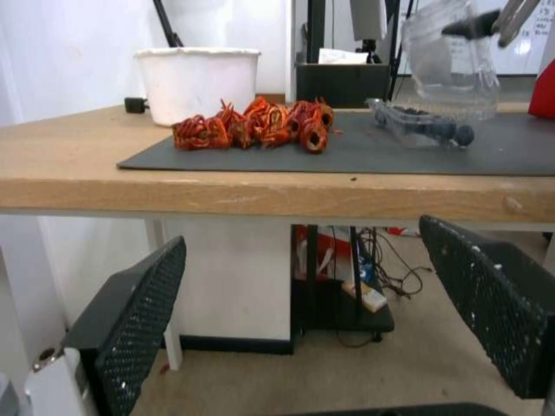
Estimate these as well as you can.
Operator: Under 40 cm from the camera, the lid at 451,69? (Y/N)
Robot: Y
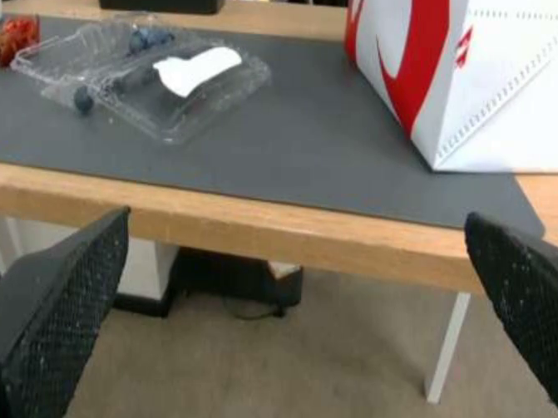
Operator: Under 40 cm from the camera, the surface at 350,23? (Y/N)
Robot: N
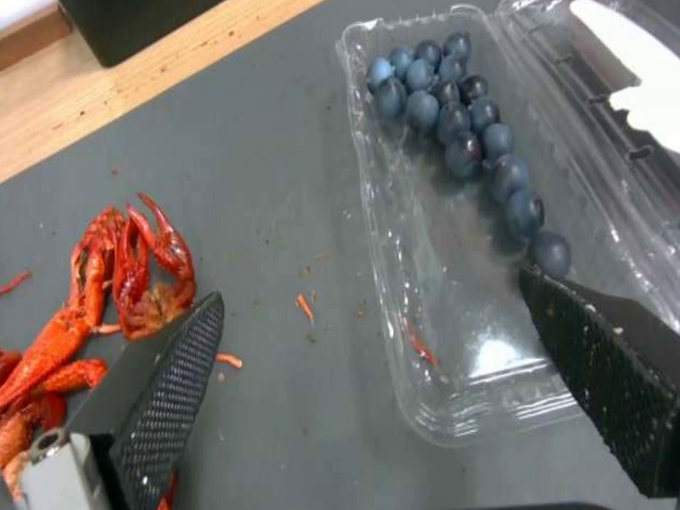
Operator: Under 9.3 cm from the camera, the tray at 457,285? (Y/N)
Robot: N
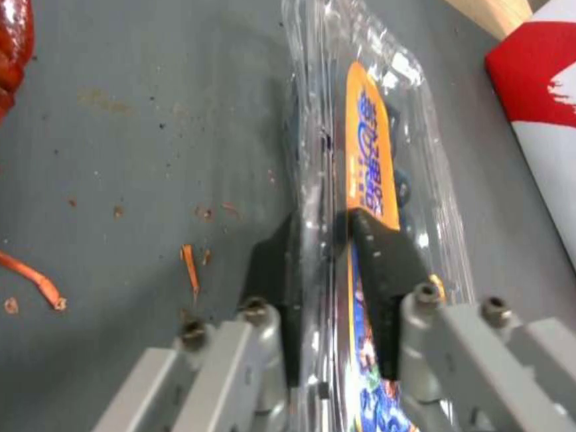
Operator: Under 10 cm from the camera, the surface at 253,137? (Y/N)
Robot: N
